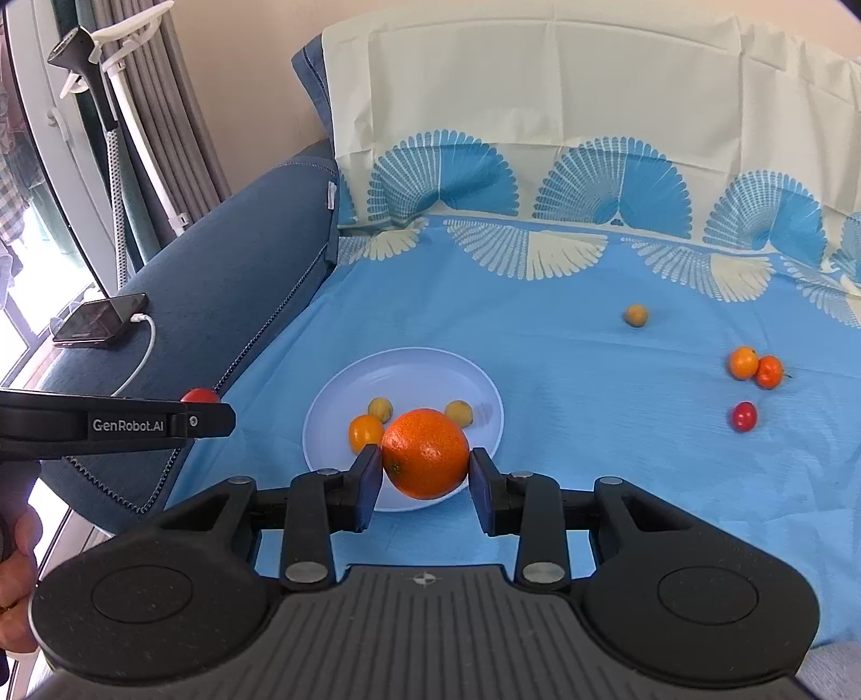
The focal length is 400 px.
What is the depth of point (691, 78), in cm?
39.7
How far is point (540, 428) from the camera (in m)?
0.372
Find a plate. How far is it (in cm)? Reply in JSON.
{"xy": [417, 377], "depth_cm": 43.1}
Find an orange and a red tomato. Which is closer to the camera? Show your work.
Orange: pixel (425, 450), depth ≈ 13.2 cm
Red tomato: pixel (746, 412), depth ≈ 30.9 cm
Depths: 13.2 < 30.9
Closer: orange
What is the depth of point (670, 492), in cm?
29.4
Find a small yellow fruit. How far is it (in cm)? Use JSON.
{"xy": [381, 407], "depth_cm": 39.1}
